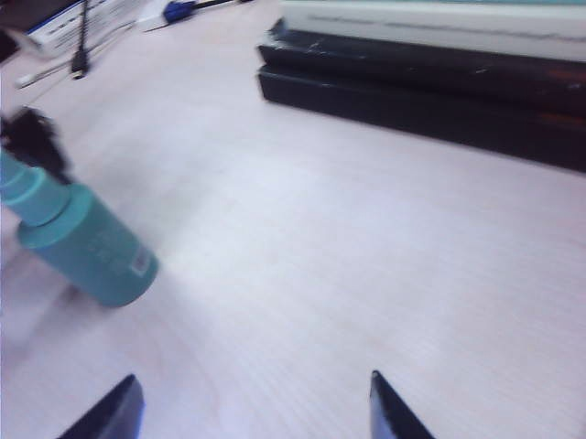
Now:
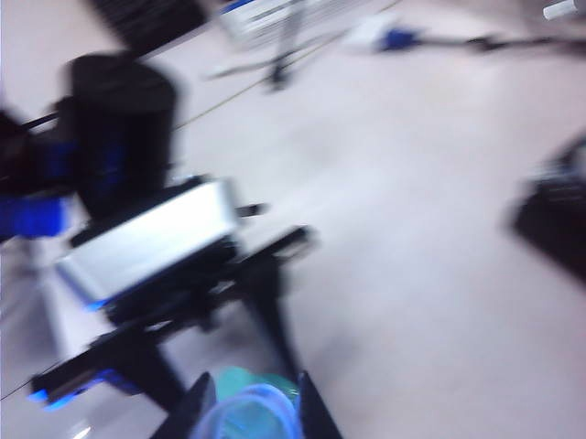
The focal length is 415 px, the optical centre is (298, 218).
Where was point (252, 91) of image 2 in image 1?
[62, 81]
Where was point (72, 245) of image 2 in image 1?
moved
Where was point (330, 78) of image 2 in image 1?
[130, 51]
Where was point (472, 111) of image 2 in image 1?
[241, 37]
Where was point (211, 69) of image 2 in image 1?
[24, 80]
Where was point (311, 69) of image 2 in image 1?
[113, 51]
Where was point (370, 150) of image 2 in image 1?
[166, 86]
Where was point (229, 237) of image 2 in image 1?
moved
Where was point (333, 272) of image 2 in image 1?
[143, 171]
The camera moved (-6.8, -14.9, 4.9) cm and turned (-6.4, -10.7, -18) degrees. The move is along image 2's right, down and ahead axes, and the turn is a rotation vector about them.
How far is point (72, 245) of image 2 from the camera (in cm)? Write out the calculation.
In image 1: it moved, so can't triangulate
Depth ~ 14.8 cm
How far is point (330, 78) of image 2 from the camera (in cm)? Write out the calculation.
In image 1: (130, 51)
Lens distortion: small
Without the rotation = (130, 51) rotated by (6.4, 10.7, 18) degrees = (273, -29)
Parallax in y = -29 - 78 = -107 px
Pixels from centre = -29 - 218 = -247 px
Depth = (focal length * move down - pixels from centre * move ahead) / parallax = (415 * (-14.9) - (-247) * 4.9) / (-107) = (-6183.5 - (-1210.3)) / (-107) = -4973.2 / (-107) = 46.5 cm
